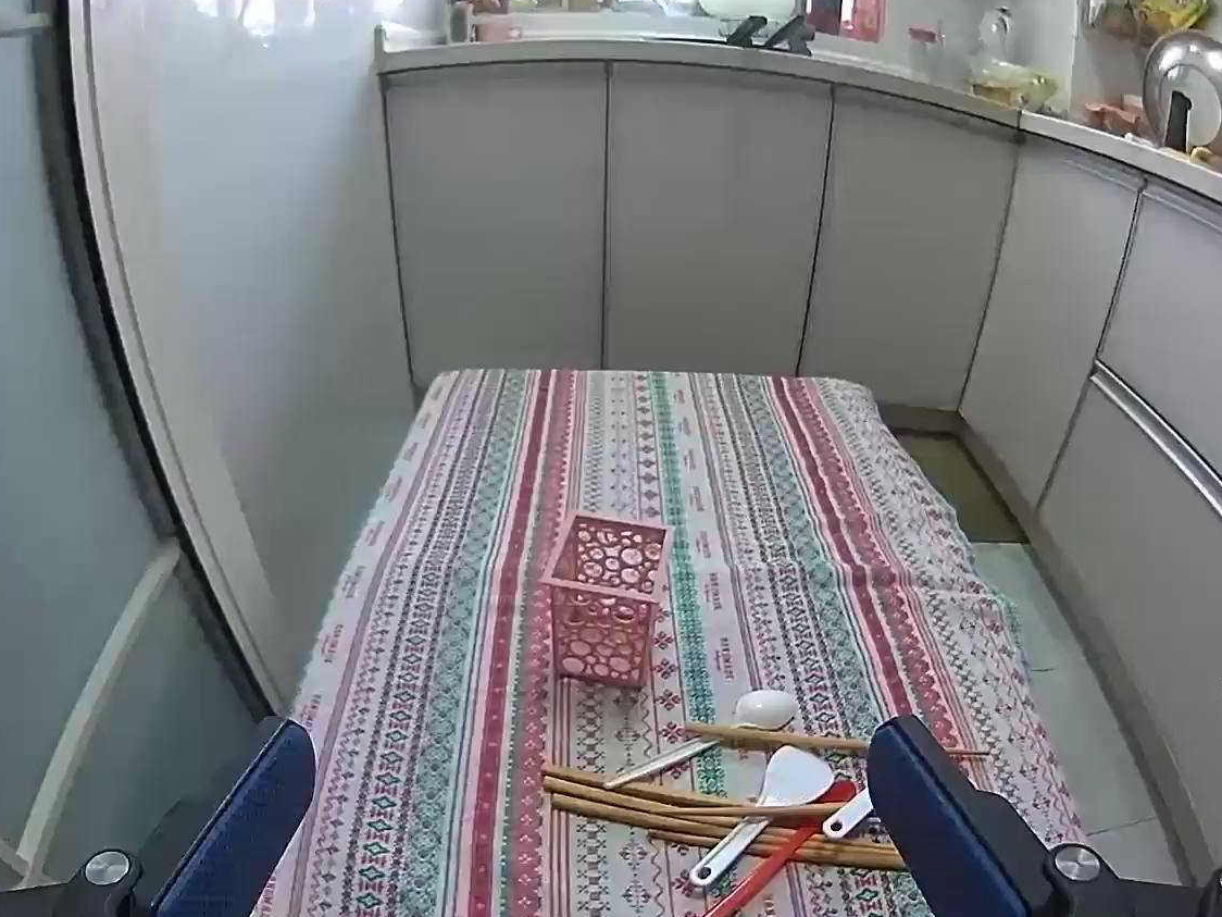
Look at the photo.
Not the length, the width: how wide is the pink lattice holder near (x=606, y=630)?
Approximately 0.070 meters.
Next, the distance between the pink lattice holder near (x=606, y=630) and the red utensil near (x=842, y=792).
Best guess: 0.200 meters.
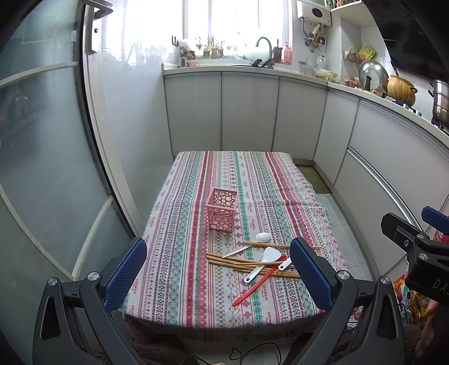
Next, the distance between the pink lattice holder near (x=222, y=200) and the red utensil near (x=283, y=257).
Best guess: 0.238 meters.
